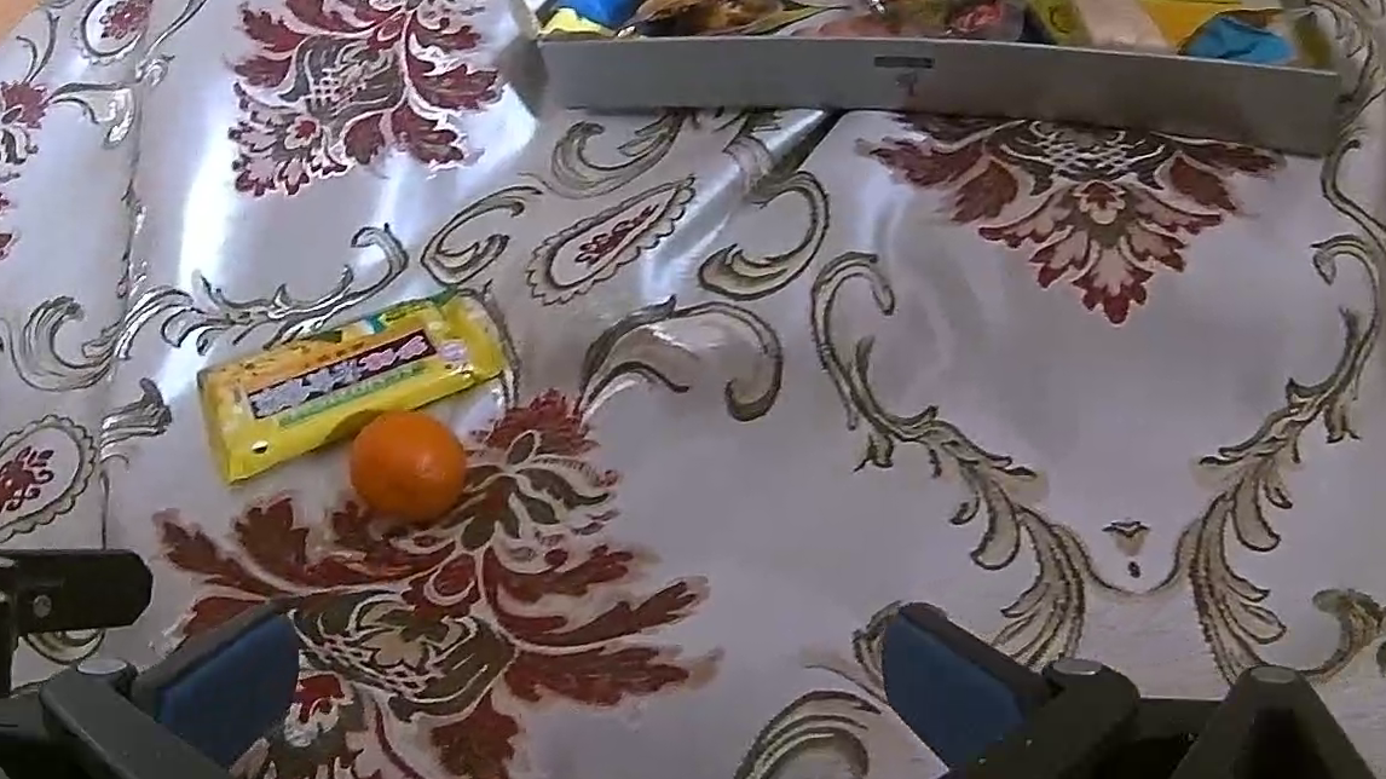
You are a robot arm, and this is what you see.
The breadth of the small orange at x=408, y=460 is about 38 millimetres.
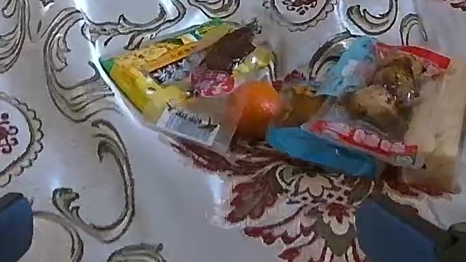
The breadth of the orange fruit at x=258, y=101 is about 28 millimetres.
